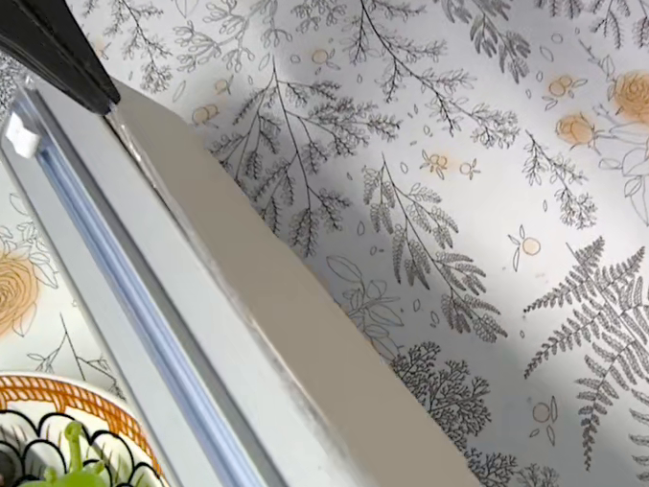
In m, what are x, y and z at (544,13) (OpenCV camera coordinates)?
(0.125, -0.120, 0.352)

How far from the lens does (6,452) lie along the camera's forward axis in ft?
0.936

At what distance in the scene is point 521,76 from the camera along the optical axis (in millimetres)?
336

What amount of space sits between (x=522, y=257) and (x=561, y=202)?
1.32 inches

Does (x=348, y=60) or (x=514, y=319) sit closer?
(x=514, y=319)

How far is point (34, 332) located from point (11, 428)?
0.196 feet

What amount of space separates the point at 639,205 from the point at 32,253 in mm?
300

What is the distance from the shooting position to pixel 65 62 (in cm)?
24.0

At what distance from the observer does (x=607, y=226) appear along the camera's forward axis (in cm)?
28.1

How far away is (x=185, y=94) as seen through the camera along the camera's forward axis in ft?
1.282

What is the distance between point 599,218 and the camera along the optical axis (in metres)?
0.284

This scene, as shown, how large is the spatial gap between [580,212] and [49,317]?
25.6 centimetres

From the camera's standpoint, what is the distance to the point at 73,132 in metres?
0.251

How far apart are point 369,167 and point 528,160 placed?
81mm

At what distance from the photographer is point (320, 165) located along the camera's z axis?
1.125 ft

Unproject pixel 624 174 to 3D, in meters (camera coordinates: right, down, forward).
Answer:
(0.146, -0.032, 0.291)

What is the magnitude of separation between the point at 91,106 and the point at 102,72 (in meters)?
0.011

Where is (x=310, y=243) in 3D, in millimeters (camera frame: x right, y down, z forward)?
(-3, 1, 324)

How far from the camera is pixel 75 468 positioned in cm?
27.5
